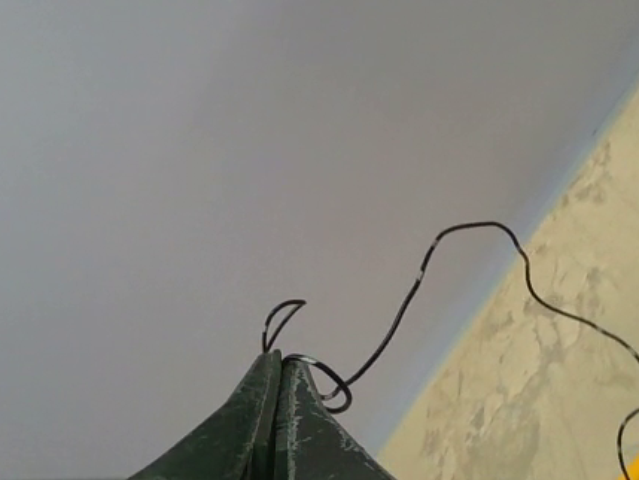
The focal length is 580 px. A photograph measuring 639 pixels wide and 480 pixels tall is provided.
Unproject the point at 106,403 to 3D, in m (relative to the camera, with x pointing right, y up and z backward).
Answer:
(-0.226, -0.173, -0.603)

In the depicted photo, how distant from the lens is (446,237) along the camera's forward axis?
635 millimetres

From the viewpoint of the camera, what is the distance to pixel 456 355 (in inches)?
24.34

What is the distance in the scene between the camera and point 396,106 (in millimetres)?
590

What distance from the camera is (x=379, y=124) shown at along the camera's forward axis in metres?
0.591

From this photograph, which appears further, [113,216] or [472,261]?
[472,261]

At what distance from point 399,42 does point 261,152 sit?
0.564 ft

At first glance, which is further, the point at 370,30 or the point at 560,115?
the point at 560,115

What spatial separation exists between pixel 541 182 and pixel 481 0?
19.9cm

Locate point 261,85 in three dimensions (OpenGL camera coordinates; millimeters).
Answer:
(-55, 145, -558)

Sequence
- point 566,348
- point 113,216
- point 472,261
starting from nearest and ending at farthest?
point 566,348 < point 113,216 < point 472,261

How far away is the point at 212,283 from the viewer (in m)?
0.595

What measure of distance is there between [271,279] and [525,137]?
30.9 centimetres

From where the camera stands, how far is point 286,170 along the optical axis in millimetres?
583

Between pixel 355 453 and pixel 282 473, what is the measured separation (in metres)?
0.013

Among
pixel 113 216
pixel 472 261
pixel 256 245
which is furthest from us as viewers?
pixel 472 261

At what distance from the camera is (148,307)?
1.926 feet

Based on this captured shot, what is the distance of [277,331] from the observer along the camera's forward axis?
2.038ft

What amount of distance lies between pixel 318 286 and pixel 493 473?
25.0cm

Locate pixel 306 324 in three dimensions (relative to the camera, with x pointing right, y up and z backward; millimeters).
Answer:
(-15, -92, -627)

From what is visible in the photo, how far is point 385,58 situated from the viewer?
57.6 cm

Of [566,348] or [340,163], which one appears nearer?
[566,348]

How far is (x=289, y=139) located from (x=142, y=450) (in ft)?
1.225
